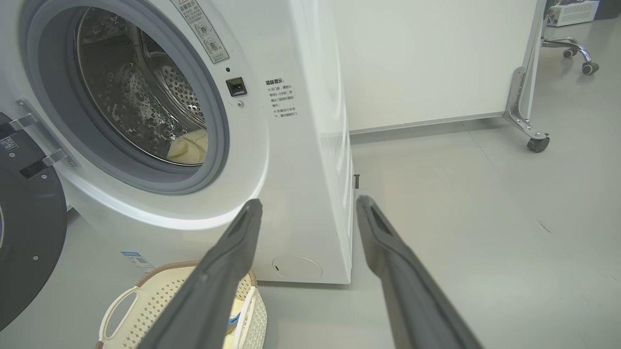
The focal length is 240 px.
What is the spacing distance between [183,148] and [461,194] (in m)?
0.78

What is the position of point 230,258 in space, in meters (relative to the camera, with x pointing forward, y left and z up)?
(0.076, 0.025, -0.028)

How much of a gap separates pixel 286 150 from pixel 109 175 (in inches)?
15.40

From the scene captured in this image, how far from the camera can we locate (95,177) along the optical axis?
0.47 meters

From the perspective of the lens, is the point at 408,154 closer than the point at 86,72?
No

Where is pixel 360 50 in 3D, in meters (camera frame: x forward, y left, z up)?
(0.781, -0.166, 0.397)

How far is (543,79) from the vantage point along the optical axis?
3.692 feet

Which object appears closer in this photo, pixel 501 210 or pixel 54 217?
pixel 54 217

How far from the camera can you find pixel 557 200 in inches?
23.69

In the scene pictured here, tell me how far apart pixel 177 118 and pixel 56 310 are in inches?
27.02

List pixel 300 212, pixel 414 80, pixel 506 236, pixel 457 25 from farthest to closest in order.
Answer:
pixel 414 80
pixel 457 25
pixel 506 236
pixel 300 212

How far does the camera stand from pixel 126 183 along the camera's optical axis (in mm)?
461

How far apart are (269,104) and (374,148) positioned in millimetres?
767

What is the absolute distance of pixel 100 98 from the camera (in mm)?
472

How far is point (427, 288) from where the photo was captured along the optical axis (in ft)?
0.21

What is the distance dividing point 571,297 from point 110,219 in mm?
962

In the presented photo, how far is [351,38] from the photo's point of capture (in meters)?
0.76

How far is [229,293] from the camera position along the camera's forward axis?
0.237 ft

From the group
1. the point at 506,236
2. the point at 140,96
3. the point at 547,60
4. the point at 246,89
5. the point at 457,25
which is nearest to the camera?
the point at 246,89

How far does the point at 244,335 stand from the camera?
0.38m

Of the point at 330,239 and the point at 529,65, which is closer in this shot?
the point at 330,239

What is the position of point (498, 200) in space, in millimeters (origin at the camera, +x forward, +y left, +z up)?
(648, -521, -82)

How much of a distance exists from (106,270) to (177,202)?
54.3 cm
